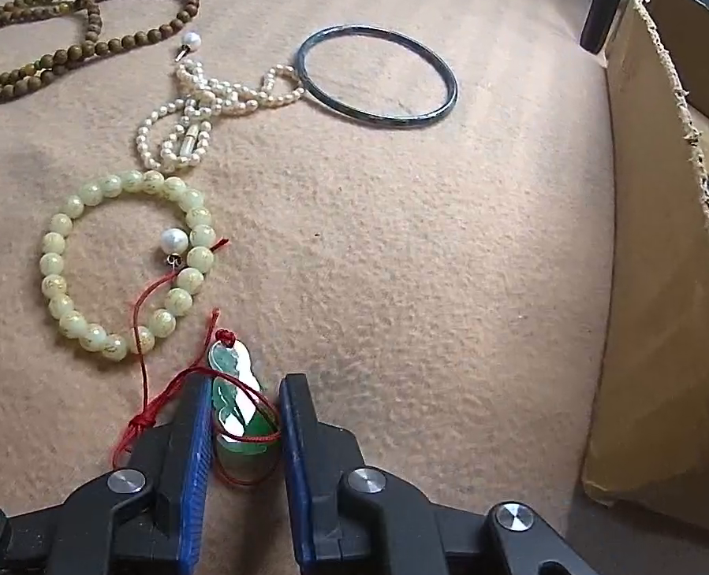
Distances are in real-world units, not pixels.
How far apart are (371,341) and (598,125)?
16.3 cm

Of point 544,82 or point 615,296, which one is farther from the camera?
point 544,82

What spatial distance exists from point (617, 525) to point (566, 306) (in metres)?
0.072

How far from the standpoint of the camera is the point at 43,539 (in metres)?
0.060

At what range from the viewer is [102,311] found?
124 mm

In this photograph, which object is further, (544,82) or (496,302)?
(544,82)

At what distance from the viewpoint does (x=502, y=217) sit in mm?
164

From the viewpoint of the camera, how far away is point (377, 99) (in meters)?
0.184

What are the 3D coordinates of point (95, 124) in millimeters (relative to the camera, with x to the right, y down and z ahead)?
(-96, -63, 158)

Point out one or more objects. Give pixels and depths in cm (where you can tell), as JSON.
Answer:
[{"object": "dark bangle", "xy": [377, 76]}, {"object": "pearl necklace", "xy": [208, 106]}, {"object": "brown wooden bead necklace", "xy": [42, 44]}, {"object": "green jade pendant", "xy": [236, 383], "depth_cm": 11.9}, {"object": "pale yellow bead bracelet", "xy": [129, 264]}]

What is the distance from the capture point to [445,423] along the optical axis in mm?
126

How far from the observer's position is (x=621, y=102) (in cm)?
18.9

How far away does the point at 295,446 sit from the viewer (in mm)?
93

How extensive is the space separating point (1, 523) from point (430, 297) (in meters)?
0.122

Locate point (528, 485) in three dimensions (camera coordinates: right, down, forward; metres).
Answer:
(0.051, 0.054, 0.121)

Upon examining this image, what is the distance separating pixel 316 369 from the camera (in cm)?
12.8

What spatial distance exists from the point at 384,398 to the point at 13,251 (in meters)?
0.124

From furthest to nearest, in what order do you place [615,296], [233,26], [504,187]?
[233,26] → [504,187] → [615,296]
